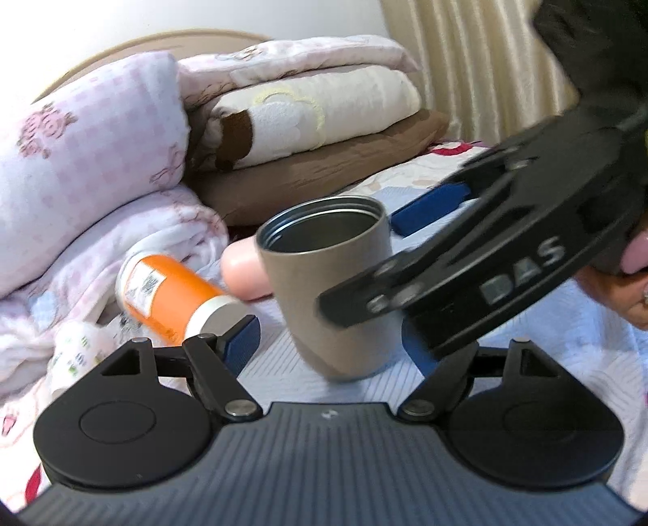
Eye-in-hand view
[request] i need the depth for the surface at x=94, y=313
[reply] approximately 27.0 cm
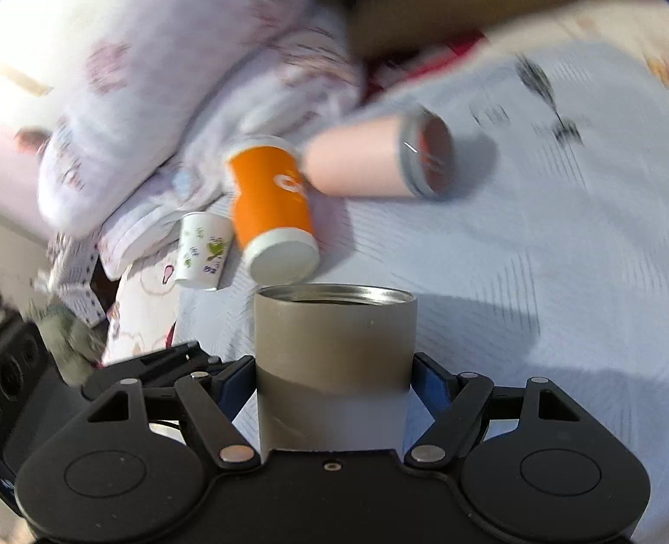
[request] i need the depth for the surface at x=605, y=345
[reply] approximately 11.8 cm
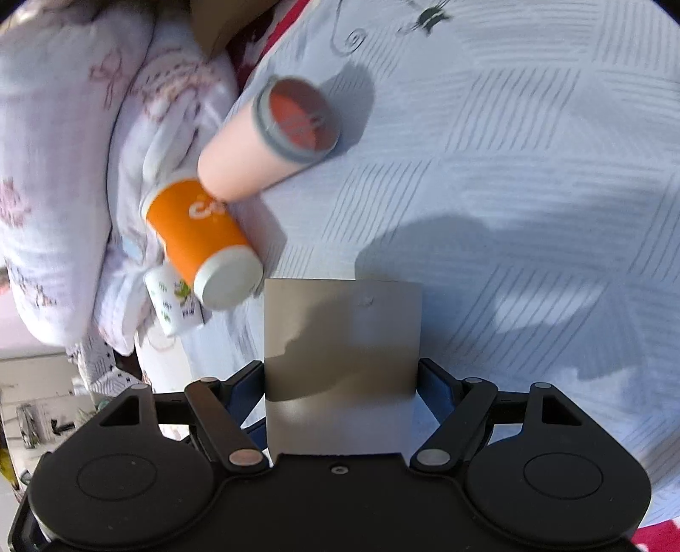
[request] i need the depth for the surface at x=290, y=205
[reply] approximately 23.0 cm
